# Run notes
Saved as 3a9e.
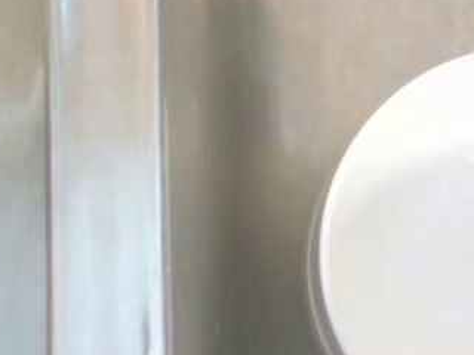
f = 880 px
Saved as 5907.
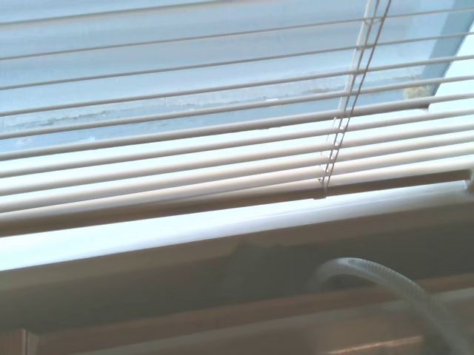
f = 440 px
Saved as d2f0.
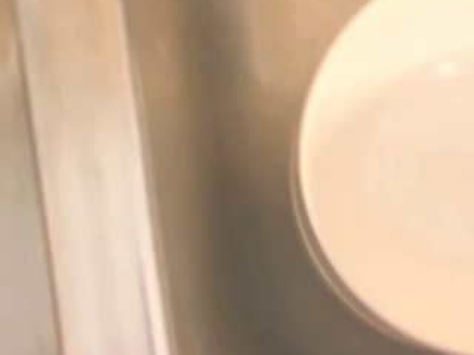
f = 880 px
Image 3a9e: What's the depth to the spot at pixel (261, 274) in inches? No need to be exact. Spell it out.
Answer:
Sixteen inches.
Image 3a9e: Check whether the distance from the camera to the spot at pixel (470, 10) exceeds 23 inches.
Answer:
No.
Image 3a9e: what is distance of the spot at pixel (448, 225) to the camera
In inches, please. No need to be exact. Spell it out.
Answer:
Twelve inches.
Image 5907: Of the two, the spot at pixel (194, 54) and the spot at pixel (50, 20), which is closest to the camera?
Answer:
The spot at pixel (50, 20).
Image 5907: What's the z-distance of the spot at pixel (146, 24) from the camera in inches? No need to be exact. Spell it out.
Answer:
Eleven inches.
